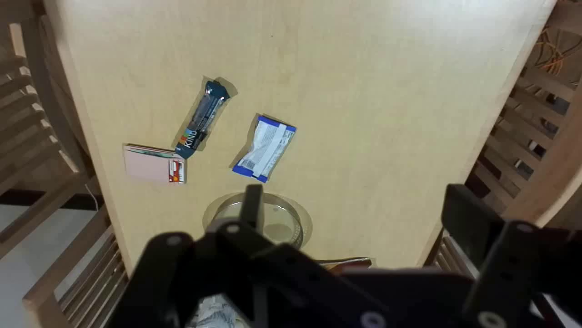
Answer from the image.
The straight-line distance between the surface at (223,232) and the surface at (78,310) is 0.97 m.
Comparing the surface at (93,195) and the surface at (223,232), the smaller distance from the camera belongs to the surface at (223,232).
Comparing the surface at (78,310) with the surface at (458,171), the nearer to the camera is the surface at (458,171).
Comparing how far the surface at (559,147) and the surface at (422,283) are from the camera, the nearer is the surface at (422,283).
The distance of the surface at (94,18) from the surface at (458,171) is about 0.69 m.
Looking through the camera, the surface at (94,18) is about 0.50 m away.
